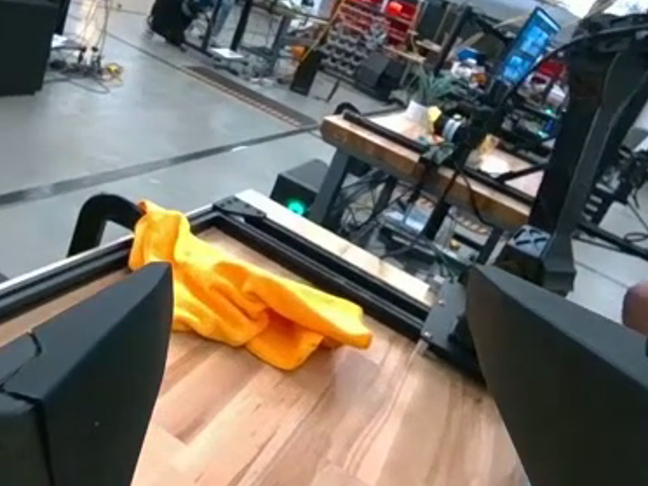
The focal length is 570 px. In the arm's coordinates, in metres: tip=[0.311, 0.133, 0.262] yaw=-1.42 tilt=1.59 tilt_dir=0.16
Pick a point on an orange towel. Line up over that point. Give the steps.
Orange towel: at (239, 295)
Spot straight below the gripper: below the image
Offset right in the image ≈ 0.026 m
Offset up in the image ≈ 0.390 m
Image right, in the arm's axes = (cos(yaw), sin(yaw)) = (cos(-1.42), sin(-1.42)) = (0.150, -0.989)
Image up, in the arm's axes = (-sin(yaw), cos(yaw)) = (0.989, 0.150)
Move = offset right × image right + offset up × image up = 0.026 × (0.150, -0.989) + 0.390 × (0.989, 0.150) = (0.390, 0.033) m
New position = tip + move = (0.311, 0.133) + (0.390, 0.033) = (0.701, 0.166) m
Distance to move = √(0.390² + 0.033²) = 0.391 m
Already lined up (within 0.02 m)? 0.391 ≥ 0.02, so no
